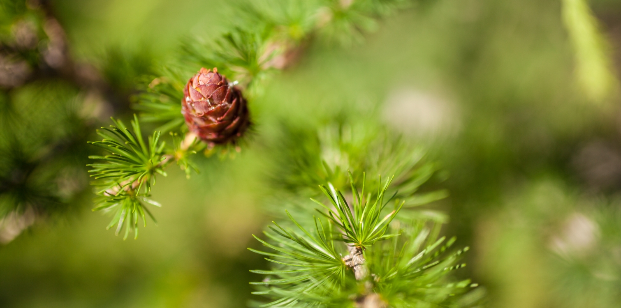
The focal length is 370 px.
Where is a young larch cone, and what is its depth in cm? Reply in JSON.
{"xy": [214, 108], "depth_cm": 12.0}
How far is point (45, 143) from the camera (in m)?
0.17
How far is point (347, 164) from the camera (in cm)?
15.7
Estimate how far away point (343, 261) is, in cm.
12.2
